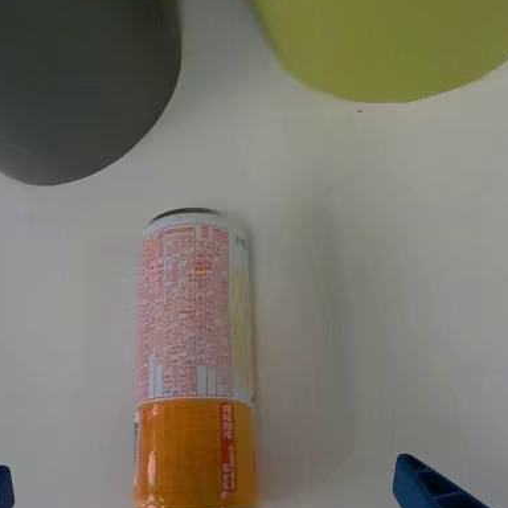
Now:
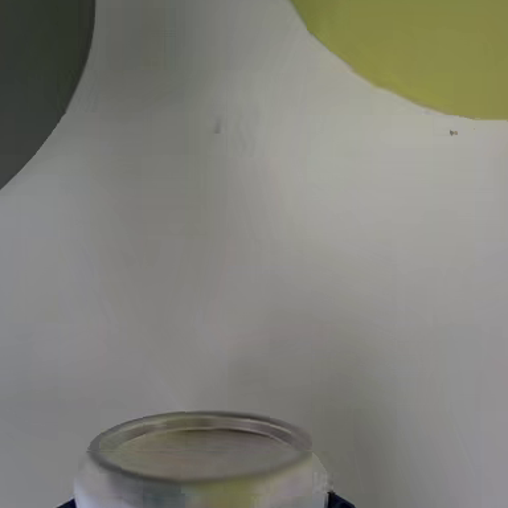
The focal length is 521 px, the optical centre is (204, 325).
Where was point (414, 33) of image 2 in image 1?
[314, 55]
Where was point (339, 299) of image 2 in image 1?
[286, 198]
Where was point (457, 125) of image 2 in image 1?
[361, 106]
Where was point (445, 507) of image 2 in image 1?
[335, 307]
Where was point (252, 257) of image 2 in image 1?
[242, 179]
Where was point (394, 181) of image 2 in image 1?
[323, 137]
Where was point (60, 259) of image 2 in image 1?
[146, 186]
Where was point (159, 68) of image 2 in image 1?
[207, 93]
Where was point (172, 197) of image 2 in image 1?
[206, 153]
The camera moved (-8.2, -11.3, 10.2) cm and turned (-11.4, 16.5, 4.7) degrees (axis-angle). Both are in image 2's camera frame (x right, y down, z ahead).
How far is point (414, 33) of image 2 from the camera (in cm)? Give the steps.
In image 1: (314, 55)
Lens distortion: small
Corrected for the turn = (314, 55) rotated by (11.4, -16.5, -4.7) degrees = (137, -92)
Parallax in x = 137 − 414 = -277 px
Pixels from centre = 137 − 204 = -67 px
Depth = (focal length × move right − pixels from centre × move ahead) ÷ parallax = (521 × (-8.2) − (-67) × 10.2) ÷ (-277) = (-4272.2 − (-683.4)) ÷ (-277) = -3588.8 ÷ (-277) = 13.0 cm
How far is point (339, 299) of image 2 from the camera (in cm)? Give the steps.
In image 1: (286, 198)
Lens distortion: small
Corrected for the turn = (286, 198) rotated by (11.4, -16.5, -4.7) degrees = (119, 80)
Parallax in x = 119 − 339 = -220 px
Pixels from centre = 119 − 204 = -85 px
Depth = (focal length × move right − pixels from centre × move ahead) ÷ parallax = (521 × (-8.2) − (-85) × 10.2) ÷ (-220) = (-4272.2 − (-867)) ÷ (-220) = -3405.2 ÷ (-220) = 15.5 cm
